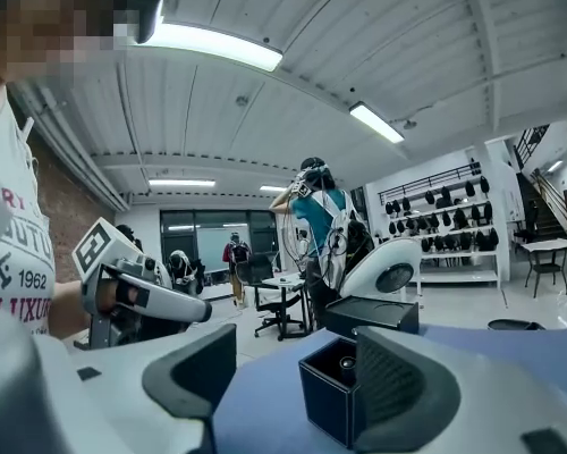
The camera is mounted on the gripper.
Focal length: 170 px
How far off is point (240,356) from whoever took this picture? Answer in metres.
Estimated at 1.432 m.
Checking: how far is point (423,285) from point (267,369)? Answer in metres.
My estimate is 3.516 m.
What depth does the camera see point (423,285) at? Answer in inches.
98.6 in from the camera.
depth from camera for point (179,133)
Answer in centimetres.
It's 199.8 cm away.
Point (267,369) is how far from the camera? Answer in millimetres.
It's about 327 mm away.
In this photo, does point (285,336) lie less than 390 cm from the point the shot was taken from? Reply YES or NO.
YES
